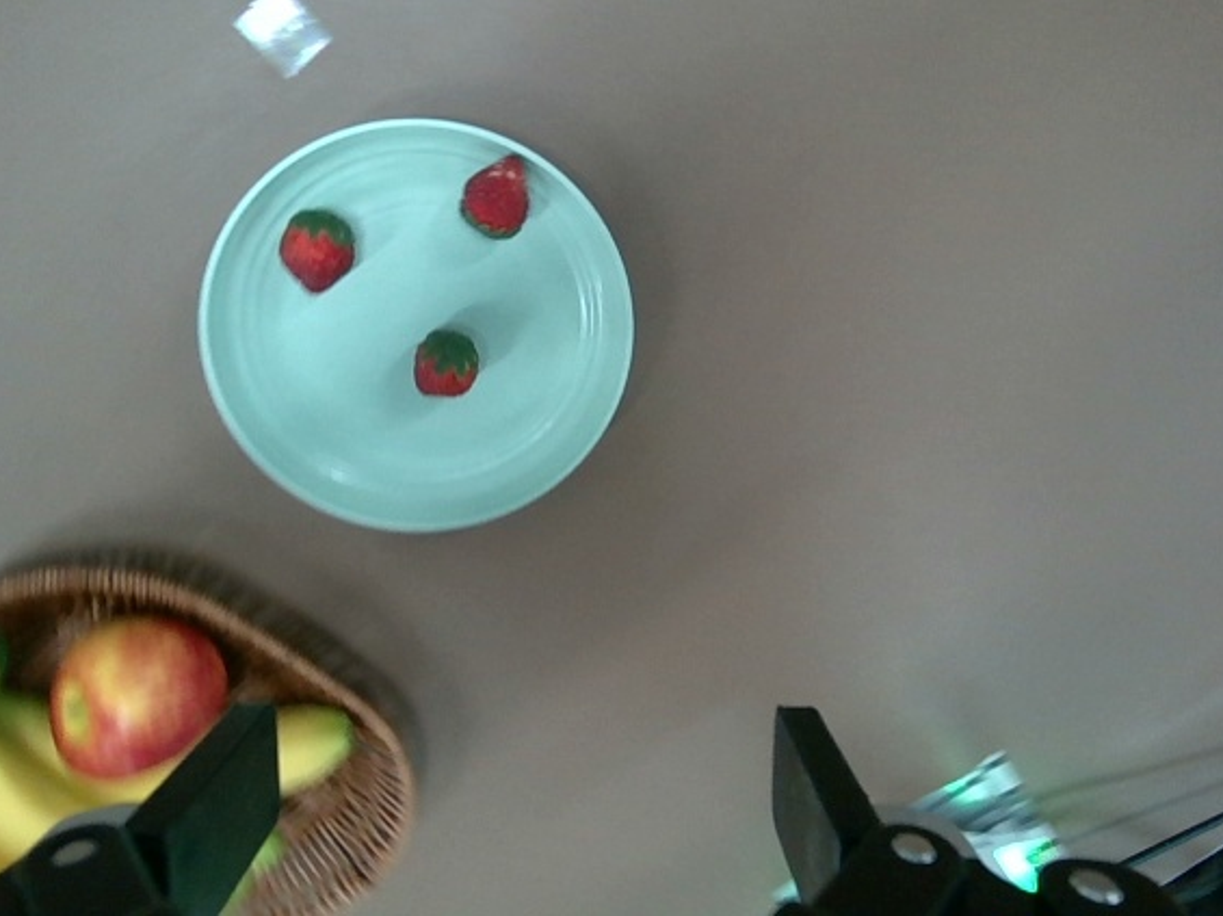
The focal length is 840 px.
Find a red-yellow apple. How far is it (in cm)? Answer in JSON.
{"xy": [137, 696], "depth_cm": 38.2}
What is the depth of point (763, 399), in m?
0.459
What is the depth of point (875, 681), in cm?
54.7
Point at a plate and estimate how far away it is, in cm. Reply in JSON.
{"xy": [351, 451], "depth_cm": 41.9}
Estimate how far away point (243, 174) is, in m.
0.373
